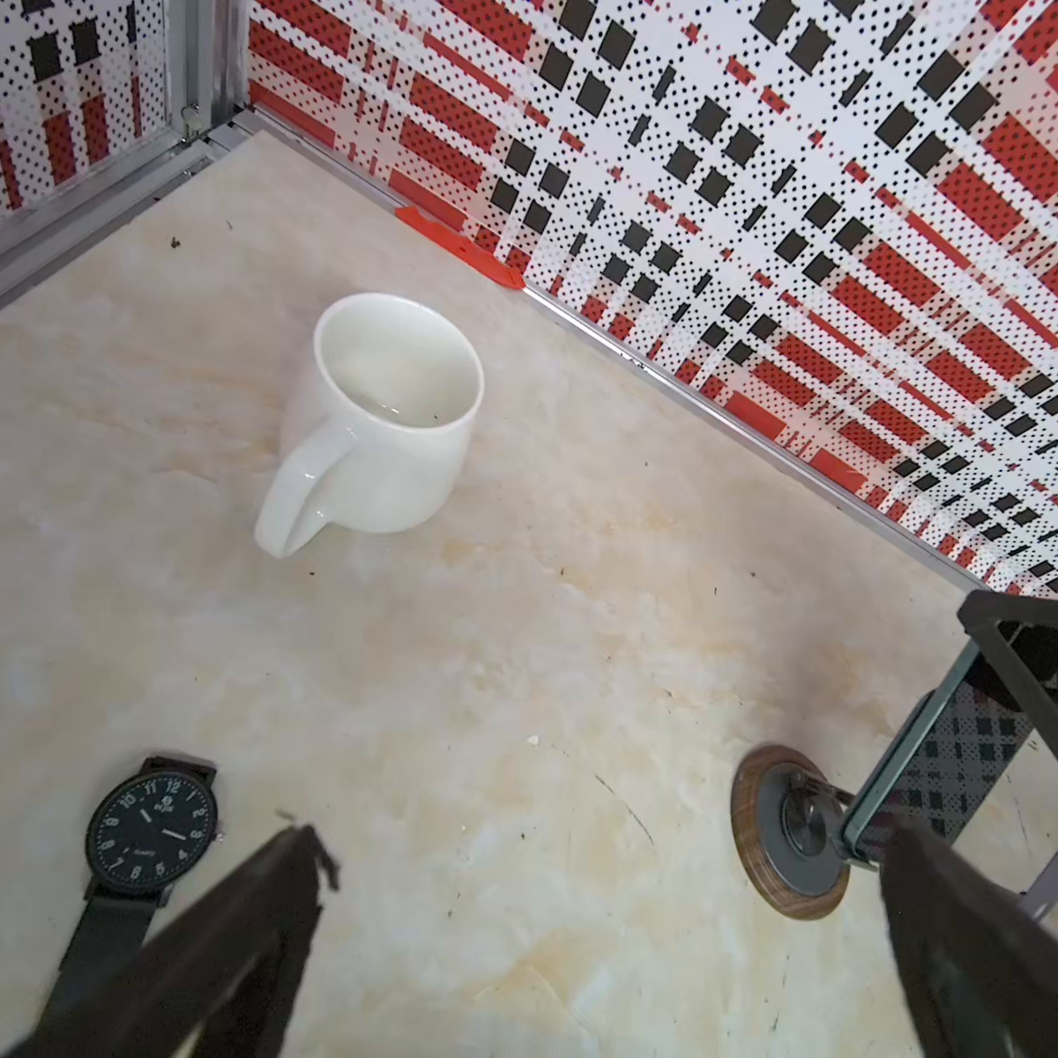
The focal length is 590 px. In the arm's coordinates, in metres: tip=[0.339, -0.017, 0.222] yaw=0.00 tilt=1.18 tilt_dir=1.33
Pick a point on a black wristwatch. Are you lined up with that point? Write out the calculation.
Black wristwatch: at (151, 831)
Where the gripper would land if it went straight down: (341, 943)
Offset right in the picture: about -0.078 m
Offset up in the picture: about 0.030 m
Picture right, in the arm's axes = (cos(yaw), sin(yaw)) = (cos(0.00), sin(0.00)) = (1.000, 0.000)
Picture up, in the arm's axes = (-sin(yaw), cos(yaw)) = (0.000, 1.000)
Move = offset right * picture right + offset up * picture up = -0.078 * (1.000, 0.000) + 0.030 * (0.000, 1.000) = (-0.078, 0.030) m
New position = tip + move = (0.339, -0.017) + (-0.078, 0.030) = (0.261, 0.013) m
Length of the move = sqrt((-0.078)^2 + 0.030^2) = 0.084 m
Lined up (within 0.02 m)? 0.084 >= 0.02, so no
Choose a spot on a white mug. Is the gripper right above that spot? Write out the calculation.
White mug: at (345, 443)
Where the gripper would land if it went straight down: (341, 943)
Offset right in the picture: about -0.055 m
Offset up in the picture: about 0.167 m
Picture right, in the arm's axes = (cos(yaw), sin(yaw)) = (cos(0.00), sin(0.00)) = (1.000, 0.000)
Picture up, in the arm's axes = (-sin(yaw), cos(yaw)) = (0.000, 1.000)
Move = offset right * picture right + offset up * picture up = -0.055 * (1.000, 0.000) + 0.167 * (0.000, 1.000) = (-0.055, 0.167) m
New position = tip + move = (0.339, -0.017) + (-0.055, 0.167) = (0.284, 0.150) m
Length of the move = sqrt((-0.055)^2 + 0.167^2) = 0.176 m
Lined up (within 0.02 m)? 0.176 >= 0.02, so no
